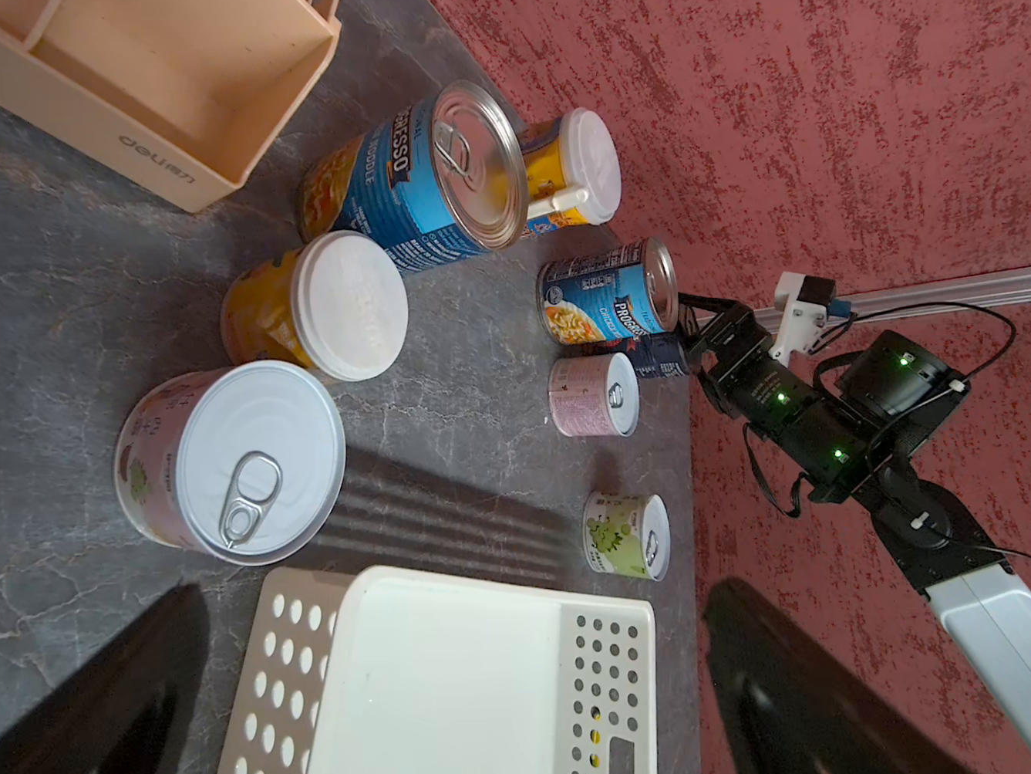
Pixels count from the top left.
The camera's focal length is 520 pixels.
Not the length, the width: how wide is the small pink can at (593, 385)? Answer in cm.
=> The width across the small pink can at (593, 385) works out to 9 centimeters.
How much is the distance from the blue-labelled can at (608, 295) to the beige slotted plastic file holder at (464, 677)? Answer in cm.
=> Between the blue-labelled can at (608, 295) and the beige slotted plastic file holder at (464, 677), the distance is 31 centimeters.
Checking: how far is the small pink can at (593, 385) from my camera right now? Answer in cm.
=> From the lens, the small pink can at (593, 385) is about 49 centimeters away.
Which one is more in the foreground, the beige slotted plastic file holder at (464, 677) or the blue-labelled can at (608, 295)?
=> Out of the beige slotted plastic file holder at (464, 677) and the blue-labelled can at (608, 295), closest to the camera is the beige slotted plastic file holder.
